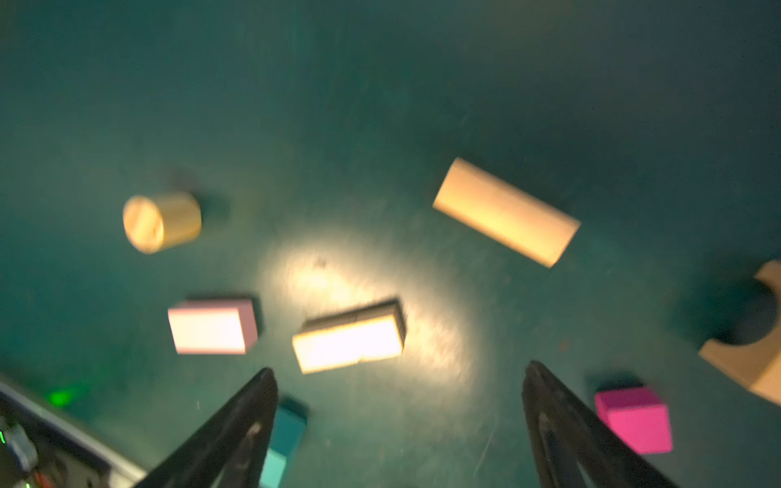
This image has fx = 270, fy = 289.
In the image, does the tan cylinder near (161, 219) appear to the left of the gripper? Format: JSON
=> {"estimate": true}
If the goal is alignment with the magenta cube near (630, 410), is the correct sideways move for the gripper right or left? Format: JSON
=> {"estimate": "right"}
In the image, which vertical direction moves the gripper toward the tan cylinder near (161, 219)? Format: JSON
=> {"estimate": "up"}
